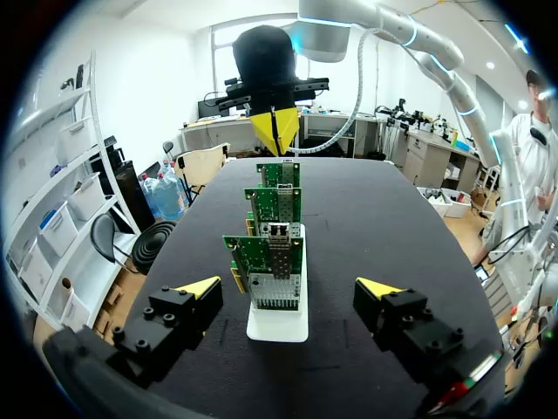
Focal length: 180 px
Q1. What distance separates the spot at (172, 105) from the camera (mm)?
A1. 1972

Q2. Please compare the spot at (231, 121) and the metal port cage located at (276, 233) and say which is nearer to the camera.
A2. metal port cage located at (276, 233)

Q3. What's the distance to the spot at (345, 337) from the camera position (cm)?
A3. 19.2

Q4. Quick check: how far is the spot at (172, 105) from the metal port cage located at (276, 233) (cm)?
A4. 298.3

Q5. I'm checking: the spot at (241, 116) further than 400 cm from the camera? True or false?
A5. False

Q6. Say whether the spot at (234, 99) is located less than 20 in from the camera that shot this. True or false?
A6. True

